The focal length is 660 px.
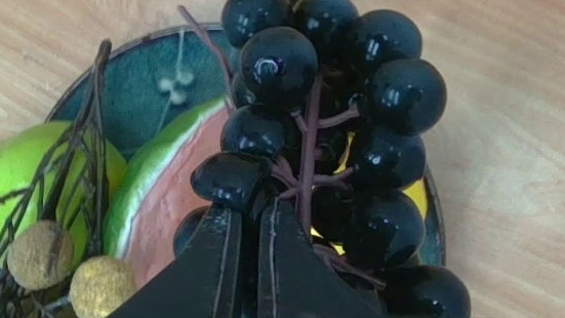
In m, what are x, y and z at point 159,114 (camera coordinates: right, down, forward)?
(-0.062, -0.022, 0.328)

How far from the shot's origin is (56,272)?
22.9 centimetres

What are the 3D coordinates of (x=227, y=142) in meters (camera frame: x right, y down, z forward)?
(-0.013, -0.004, 0.152)

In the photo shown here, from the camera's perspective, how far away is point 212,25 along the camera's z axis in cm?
31.4

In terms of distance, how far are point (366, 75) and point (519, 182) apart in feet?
0.596

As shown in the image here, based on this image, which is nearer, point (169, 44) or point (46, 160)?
point (46, 160)

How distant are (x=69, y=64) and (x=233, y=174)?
9.36 inches

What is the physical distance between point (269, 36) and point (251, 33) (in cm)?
1.3

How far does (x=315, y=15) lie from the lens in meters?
0.164

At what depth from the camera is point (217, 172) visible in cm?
14.1

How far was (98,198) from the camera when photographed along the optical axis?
0.257 m

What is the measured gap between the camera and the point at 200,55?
1.026 feet

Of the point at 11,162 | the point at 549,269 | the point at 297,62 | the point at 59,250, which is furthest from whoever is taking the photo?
the point at 549,269

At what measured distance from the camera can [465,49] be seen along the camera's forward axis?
0.311m

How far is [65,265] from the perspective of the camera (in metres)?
0.232

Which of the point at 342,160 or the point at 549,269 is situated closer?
the point at 342,160

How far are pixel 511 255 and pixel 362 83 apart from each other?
0.192m

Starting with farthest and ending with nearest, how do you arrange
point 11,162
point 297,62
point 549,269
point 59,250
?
point 549,269
point 11,162
point 59,250
point 297,62

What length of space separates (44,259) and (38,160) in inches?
2.39

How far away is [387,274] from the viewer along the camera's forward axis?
0.503ft

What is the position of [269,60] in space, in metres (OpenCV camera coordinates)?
(-0.003, -0.022, 0.146)

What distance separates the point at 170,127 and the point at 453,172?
14.2cm

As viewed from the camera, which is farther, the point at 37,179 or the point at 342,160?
the point at 37,179
